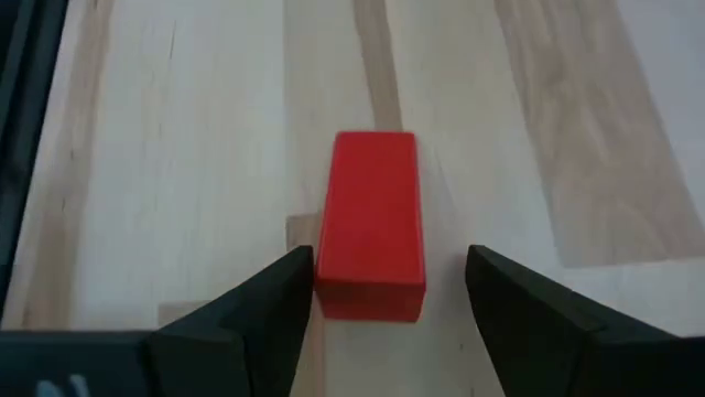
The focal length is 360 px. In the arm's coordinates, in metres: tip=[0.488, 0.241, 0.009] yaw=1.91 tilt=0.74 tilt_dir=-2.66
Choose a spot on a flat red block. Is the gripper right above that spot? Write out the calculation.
Flat red block: at (370, 225)
Where the gripper would land: (391, 262)
Gap right in the picture ≈ -0.005 m
Gap up in the picture ≈ 0.008 m
Picture right, in the arm's axes = (cos(yaw), sin(yaw)) = (cos(1.91), sin(1.91)) = (-0.333, 0.943)
Picture up, in the arm's axes = (-sin(yaw), cos(yaw)) = (-0.943, -0.333)
Move = gap right × picture right + gap up × picture up = -0.005 × (-0.333, 0.943) + 0.008 × (-0.943, -0.333) = (-0.006, -0.007) m
New position = tip + move = (0.488, 0.241) + (-0.006, -0.007) = (0.482, 0.234) m
Length of the move = √((-0.006)² + (-0.007)²) = 0.009 m
Lined up (within 0.02 m)? 0.009 < 0.02, so yes
